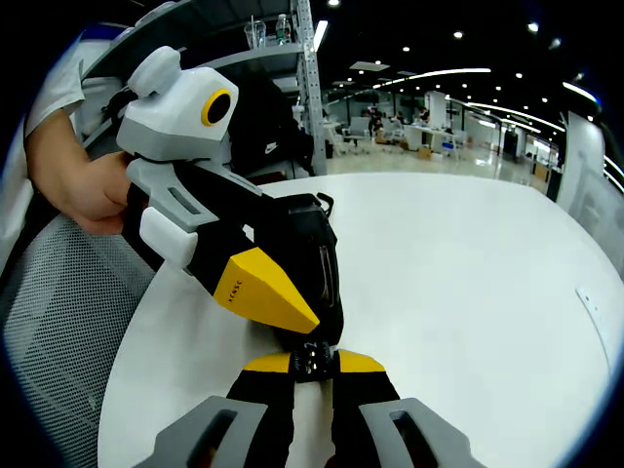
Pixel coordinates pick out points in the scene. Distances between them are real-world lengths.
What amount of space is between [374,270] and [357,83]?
625.0 centimetres

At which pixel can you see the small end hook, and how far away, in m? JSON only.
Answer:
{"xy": [314, 355], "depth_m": 0.115}

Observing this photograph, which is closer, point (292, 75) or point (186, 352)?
point (186, 352)

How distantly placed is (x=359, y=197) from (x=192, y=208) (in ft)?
1.075

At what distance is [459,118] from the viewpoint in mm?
3613

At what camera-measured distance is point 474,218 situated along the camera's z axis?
0.278m

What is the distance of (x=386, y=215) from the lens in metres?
0.304

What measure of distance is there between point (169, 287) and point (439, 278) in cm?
31.1

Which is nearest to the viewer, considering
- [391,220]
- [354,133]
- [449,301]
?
[449,301]

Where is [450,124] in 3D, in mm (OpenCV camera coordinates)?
(3507, -3176, 3761)

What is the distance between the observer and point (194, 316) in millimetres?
170

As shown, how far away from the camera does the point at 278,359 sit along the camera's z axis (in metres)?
0.090

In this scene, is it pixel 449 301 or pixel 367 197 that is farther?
pixel 367 197

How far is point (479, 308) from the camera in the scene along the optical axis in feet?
0.478

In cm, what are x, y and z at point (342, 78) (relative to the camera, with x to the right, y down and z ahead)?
(76.5, -464.4, 424.0)

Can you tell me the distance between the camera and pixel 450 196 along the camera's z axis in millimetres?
360

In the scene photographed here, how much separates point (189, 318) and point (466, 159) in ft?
17.207

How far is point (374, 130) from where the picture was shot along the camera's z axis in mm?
4508
